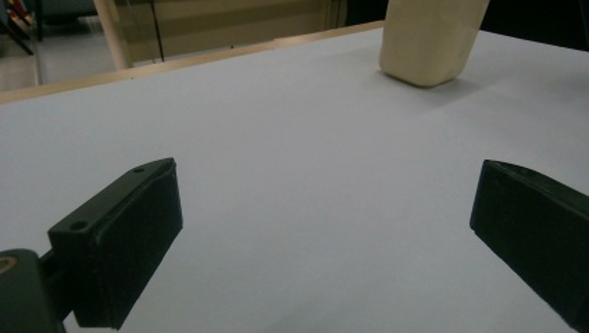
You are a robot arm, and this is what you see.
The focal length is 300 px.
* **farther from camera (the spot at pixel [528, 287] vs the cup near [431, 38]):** the cup near [431, 38]
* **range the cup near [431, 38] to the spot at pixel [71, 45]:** 3154 millimetres
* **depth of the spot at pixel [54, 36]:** 2719 millimetres
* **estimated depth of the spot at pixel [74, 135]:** 261 millimetres
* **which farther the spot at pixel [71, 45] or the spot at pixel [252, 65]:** the spot at pixel [71, 45]
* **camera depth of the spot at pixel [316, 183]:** 214 millimetres
